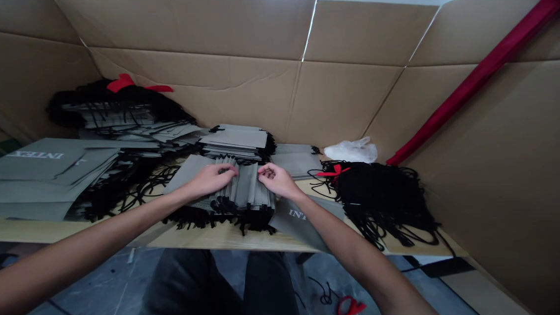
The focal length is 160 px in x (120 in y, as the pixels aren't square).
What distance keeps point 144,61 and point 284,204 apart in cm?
77.4

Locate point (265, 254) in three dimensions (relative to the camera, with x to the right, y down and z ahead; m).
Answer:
(-0.053, 0.454, 0.530)

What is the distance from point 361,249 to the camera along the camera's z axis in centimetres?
29.5

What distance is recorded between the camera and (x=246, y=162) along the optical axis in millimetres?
516

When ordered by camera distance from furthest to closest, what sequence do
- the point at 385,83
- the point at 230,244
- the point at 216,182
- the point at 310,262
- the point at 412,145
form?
the point at 310,262 → the point at 385,83 → the point at 412,145 → the point at 230,244 → the point at 216,182

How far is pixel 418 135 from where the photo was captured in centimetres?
48.6

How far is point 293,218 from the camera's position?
0.385 metres

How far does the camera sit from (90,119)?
408mm

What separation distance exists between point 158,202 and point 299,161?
495 millimetres

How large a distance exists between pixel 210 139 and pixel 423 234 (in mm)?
645

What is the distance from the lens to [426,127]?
46.9cm

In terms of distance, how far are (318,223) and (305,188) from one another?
18.6 centimetres

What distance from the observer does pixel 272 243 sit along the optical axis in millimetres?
334

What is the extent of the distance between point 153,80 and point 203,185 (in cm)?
61.9

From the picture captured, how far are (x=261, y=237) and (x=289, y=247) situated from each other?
0.067 m

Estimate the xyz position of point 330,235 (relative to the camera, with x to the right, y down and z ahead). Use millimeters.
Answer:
(100, 211, 319)

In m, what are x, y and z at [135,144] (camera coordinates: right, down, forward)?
(-0.432, -0.051, 0.426)

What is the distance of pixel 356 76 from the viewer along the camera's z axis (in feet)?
1.977

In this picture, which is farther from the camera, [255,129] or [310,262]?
[310,262]

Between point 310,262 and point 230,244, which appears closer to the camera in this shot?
point 230,244

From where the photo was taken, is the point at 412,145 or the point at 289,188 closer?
the point at 289,188

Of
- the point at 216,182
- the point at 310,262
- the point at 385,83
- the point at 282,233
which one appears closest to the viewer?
the point at 216,182

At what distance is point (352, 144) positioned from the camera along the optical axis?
68.0 centimetres
